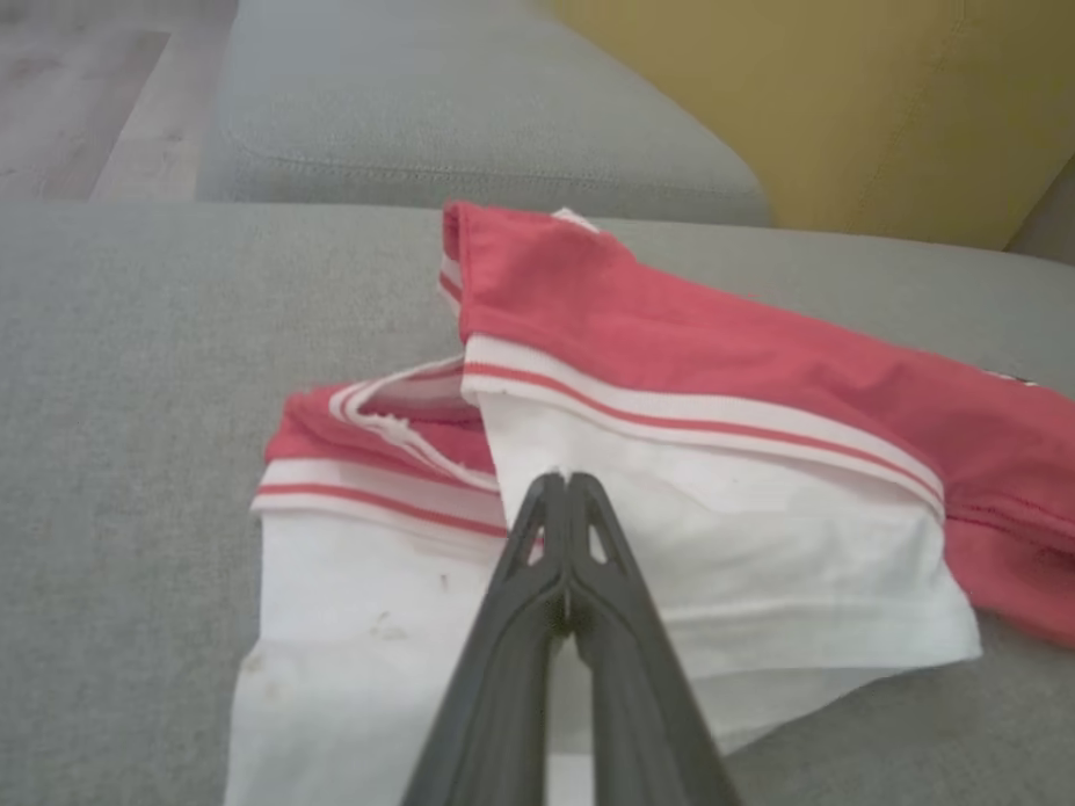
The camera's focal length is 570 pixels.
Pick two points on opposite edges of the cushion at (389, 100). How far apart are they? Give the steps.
Physical size: about 50.5 cm
Opposite edges: (218, 92), (688, 114)
Size in the image = sqrt((688 - 218)^2 + (114 - 92)^2) = 471 px
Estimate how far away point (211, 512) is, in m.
0.153
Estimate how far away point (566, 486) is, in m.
0.099
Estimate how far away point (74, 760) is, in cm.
11.0
